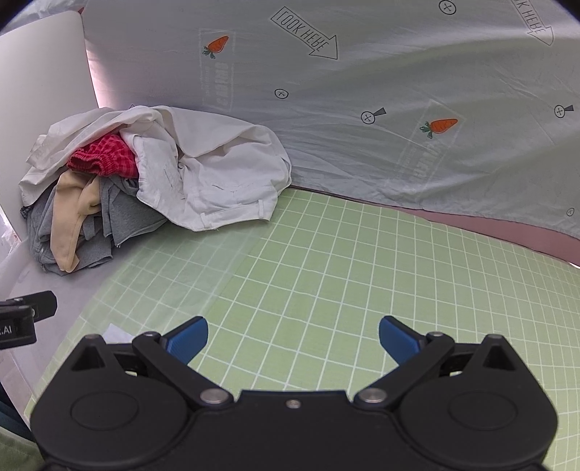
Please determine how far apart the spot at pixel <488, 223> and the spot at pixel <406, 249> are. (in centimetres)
24.2

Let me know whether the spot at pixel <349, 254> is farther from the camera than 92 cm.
No.

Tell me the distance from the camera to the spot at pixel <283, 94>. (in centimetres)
49.9

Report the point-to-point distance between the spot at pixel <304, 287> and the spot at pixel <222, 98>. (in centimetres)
45.3

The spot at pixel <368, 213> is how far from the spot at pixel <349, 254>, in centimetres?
12.8

